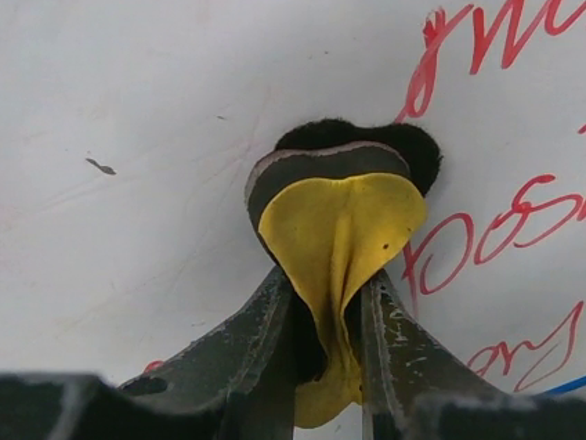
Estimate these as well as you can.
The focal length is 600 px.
> please estimate depth for the spot at pixel (x=98, y=43)
(A) 7.3in (B) 4.4in
B
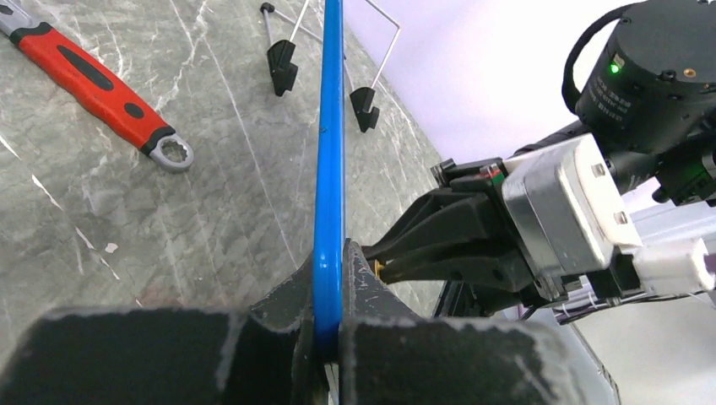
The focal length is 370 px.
> please estimate depth for the spot at pixel (x=463, y=212)
(A) 7.6in (B) 16.5in
A
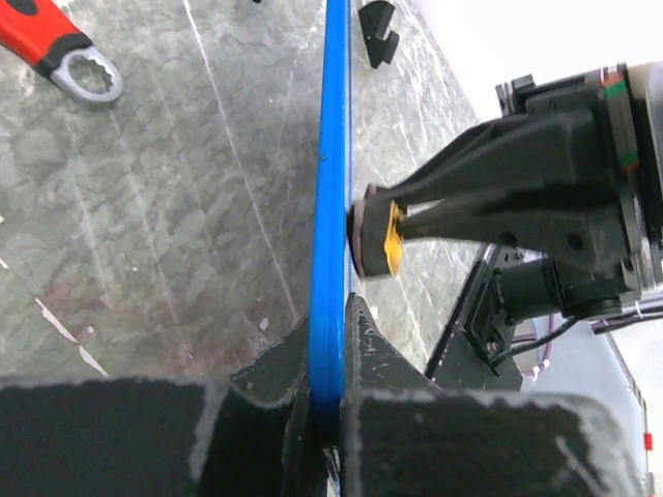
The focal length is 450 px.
> please estimate depth for the spot at pixel (x=164, y=82)
(A) 22.0in (B) 11.1in
B
